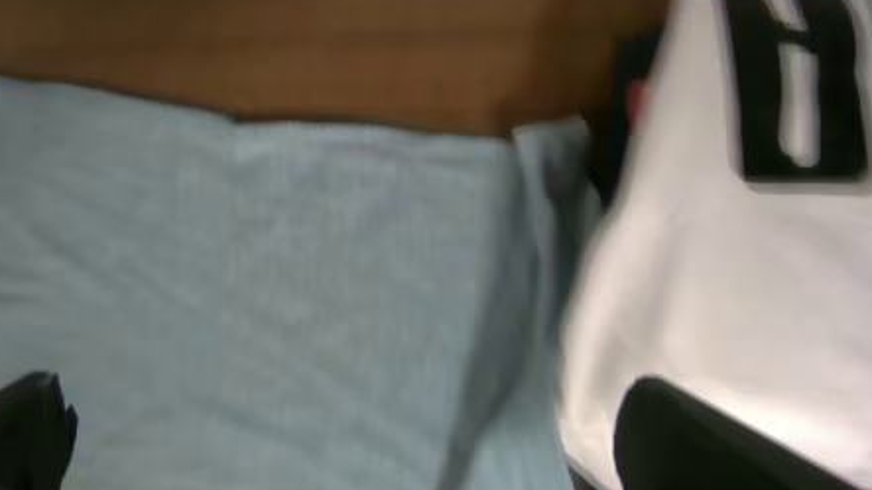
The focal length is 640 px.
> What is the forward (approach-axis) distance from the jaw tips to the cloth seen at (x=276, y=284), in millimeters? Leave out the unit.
203
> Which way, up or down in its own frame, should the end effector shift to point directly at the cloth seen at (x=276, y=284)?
down
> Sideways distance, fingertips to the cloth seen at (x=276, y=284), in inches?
left: 1.4
